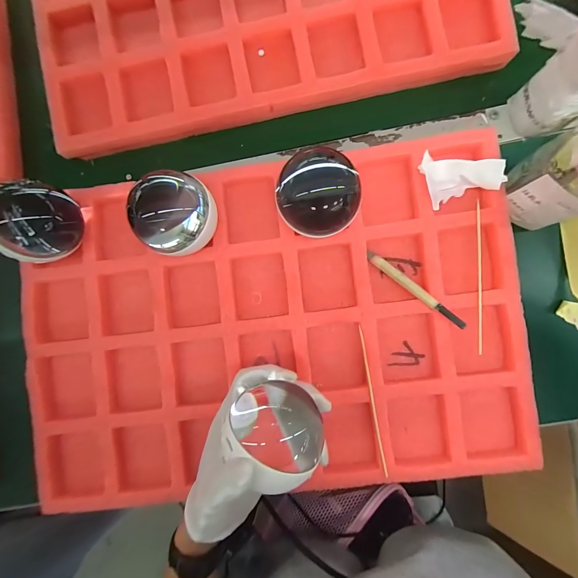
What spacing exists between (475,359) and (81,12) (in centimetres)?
55.6

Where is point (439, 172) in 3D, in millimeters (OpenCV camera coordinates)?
(150, -116, 297)

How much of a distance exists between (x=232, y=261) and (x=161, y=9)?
0.950 ft

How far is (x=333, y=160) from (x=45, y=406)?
368 mm

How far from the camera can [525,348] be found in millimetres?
276

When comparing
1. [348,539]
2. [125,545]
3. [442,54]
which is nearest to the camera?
[442,54]

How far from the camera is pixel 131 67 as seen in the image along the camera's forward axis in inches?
13.43

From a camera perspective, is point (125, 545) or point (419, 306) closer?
point (419, 306)

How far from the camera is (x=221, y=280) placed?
0.308 metres

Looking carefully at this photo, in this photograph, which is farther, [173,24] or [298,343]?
[173,24]

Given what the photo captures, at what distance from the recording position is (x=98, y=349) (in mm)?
313

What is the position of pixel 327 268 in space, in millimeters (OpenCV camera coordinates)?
(41, -21, 312)

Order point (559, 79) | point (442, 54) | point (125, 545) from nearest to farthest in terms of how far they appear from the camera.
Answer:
point (559, 79)
point (442, 54)
point (125, 545)

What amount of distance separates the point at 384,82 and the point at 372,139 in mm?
57

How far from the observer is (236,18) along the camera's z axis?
331 mm

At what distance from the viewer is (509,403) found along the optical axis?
0.951 feet

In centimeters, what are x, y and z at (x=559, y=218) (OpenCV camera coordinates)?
(24.1, -6.3, 26.0)

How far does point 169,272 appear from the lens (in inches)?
12.41

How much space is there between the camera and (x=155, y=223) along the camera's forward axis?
266 millimetres

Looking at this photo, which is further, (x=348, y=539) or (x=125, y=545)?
(x=125, y=545)

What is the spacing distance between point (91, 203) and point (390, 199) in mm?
309

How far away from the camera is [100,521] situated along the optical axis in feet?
1.746

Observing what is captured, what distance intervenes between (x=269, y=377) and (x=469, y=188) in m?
0.271
